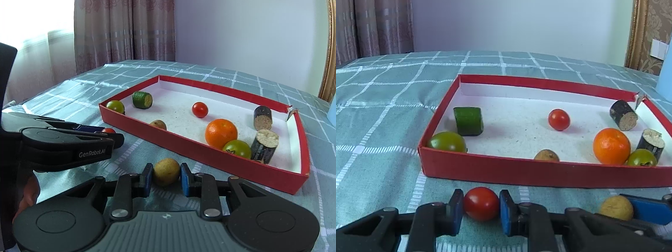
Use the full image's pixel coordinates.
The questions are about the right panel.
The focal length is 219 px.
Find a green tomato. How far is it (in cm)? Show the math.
Position in the image: (448, 142)
Edges: (430, 139), (465, 143)
Size in the image = sqrt((465 - 430)^2 + (143 - 139)^2) = 35 px
True size: about 3.1 cm
Depth = focal length * true size / size in the image = 219 * 3.1 / 35 = 19.4 cm
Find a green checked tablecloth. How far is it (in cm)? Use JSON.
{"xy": [342, 137], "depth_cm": 23.7}
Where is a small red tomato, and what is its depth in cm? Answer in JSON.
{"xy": [481, 203], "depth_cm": 13.9}
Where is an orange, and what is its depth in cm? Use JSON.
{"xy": [612, 146], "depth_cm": 19.0}
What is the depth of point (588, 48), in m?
0.958
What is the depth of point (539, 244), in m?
0.067
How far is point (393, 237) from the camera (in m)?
0.080
